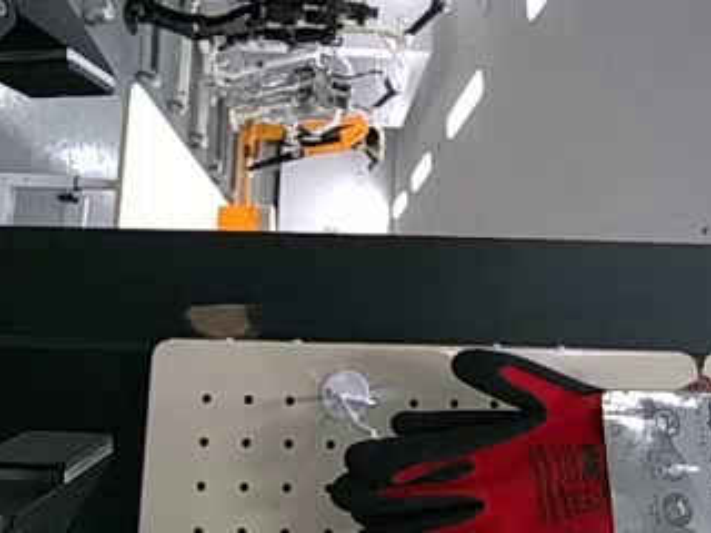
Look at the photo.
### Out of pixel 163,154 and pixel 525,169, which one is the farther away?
Between pixel 163,154 and pixel 525,169, the object deeper in the scene is pixel 525,169.

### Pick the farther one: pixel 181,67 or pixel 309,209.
Comparing pixel 181,67 with pixel 309,209, the object at greater depth is pixel 309,209.

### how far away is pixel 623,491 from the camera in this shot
From the lens, pixel 623,491 is about 0.25 m away.

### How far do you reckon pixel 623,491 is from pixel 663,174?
Between pixel 623,491 and pixel 663,174, the distance is 2.38 m.

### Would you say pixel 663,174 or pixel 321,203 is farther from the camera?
Between pixel 663,174 and pixel 321,203, the more distant from the lens is pixel 321,203.

